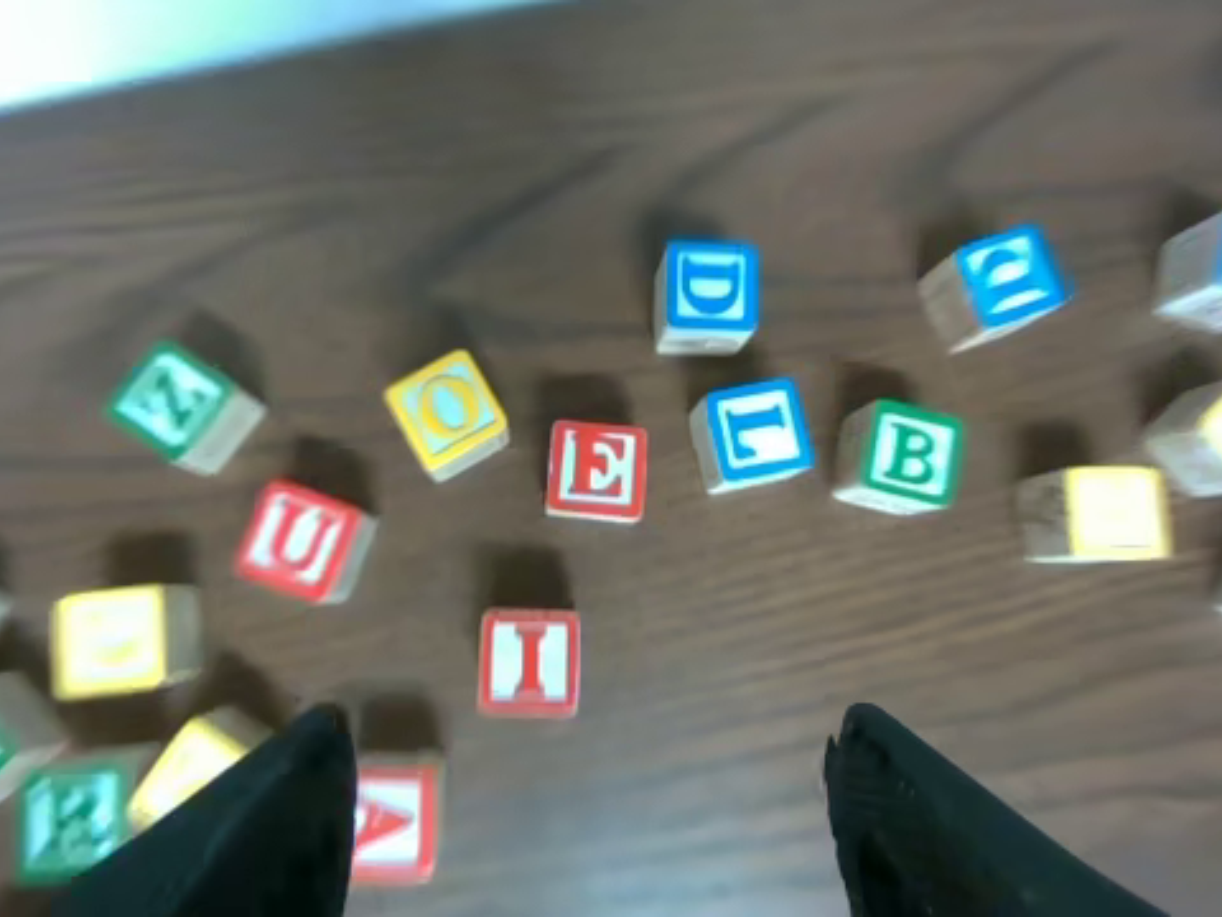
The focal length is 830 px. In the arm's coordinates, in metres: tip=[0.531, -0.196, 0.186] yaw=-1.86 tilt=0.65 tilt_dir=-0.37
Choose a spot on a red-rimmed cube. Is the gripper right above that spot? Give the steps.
Red-rimmed cube: at (525, 638)
Going straight down, the gripper lands at: (547, 668)
Offset right in the image ≈ -0.007 m
Offset up in the image ≈ 0.008 m
Image right, in the arm's axes = (cos(yaw), sin(yaw)) = (cos(-1.86), sin(-1.86)) = (-0.285, -0.958)
Image up, in the arm's axes = (-sin(yaw), cos(yaw)) = (0.958, -0.285)
Move = offset right · image right + offset up · image up = -0.007 · (-0.285, -0.958) + 0.008 · (0.958, -0.285) = (0.010, 0.004) m
Target = tip + move = (0.531, -0.196) + (0.010, 0.004) = (0.541, -0.192) m
Length of the move = √(0.010² + 0.004²) = 0.011 m
Lined up (within 0.02 m)? 0.011 < 0.02, so yes
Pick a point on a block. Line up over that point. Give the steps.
Block: at (441, 398)
Going straight down, the gripper lands at: (547, 668)
Offset right in the image ≈ -0.036 m
Offset up in the image ≈ 0.081 m
Image right, in the arm's axes = (cos(yaw), sin(yaw)) = (cos(-1.86), sin(-1.86)) = (-0.285, -0.958)
Image up, in the arm's axes = (-sin(yaw), cos(yaw)) = (0.958, -0.285)
Move = offset right · image right + offset up · image up = -0.036 · (-0.285, -0.958) + 0.081 · (0.958, -0.285) = (0.088, 0.011) m
Target = tip + move = (0.531, -0.196) + (0.088, 0.011) = (0.619, -0.185) m
Length of the move = √(0.088² + 0.011²) = 0.089 m
Already lined up (within 0.02 m)? 0.089 ≥ 0.02, so no
